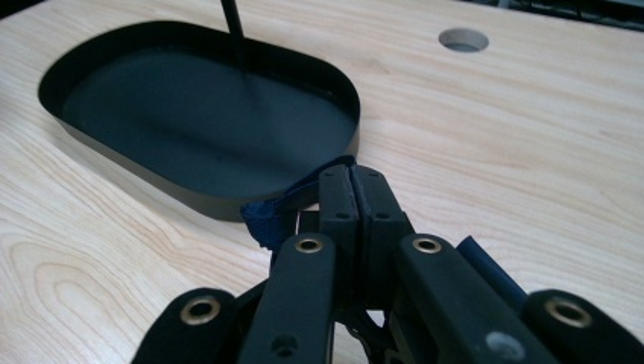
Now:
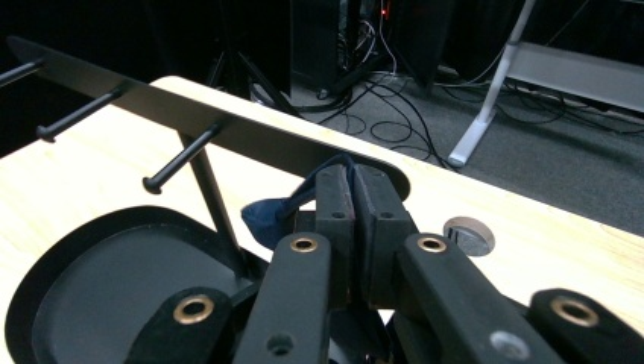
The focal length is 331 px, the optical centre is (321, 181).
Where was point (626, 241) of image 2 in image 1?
[620, 35]
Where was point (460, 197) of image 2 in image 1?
[457, 16]
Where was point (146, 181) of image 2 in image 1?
out of view
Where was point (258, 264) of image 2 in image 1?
[262, 54]
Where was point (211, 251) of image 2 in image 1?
[218, 59]
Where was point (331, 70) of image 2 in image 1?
out of view
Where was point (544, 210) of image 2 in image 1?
[540, 20]
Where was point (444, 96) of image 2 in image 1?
hidden
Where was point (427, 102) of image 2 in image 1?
hidden
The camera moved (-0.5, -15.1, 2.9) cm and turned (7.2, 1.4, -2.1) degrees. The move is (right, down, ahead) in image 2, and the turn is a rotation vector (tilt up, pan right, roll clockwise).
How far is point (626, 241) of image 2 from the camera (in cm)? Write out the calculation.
Same point in image 1: (620, 35)
Lens distortion: small
Corrected for the turn = (620, 35) rotated by (-7.2, -1.4, 2.1) degrees = (597, 95)
Shift in y = 95 - 241 = -146 px
Pixels from centre = 95 - 181 = -86 px
Depth = (focal length * move down - pixels from centre * move ahead) / shift = (331 * (-15.1) - (-86) * 2.9) / (-146) = (-4998.1 - (-249.4)) / (-146) = -4748.7 / (-146) = 32.5 cm
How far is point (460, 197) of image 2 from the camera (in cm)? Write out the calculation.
Same point in image 1: (457, 16)
Lens distortion: small
Corrected for the turn = (457, 16) rotated by (-7.2, -1.4, 2.1) degrees = (446, 71)
Shift in y = 71 - 197 = -126 px
Pixels from centre = 71 - 181 = -110 px
Depth = (focal length * move down - pixels from centre * move ahead) / shift = (331 * (-15.1) - (-110) * 2.9) / (-126) = (-4998.1 - (-319)) / (-126) = -4679.1 / (-126) = 37.1 cm
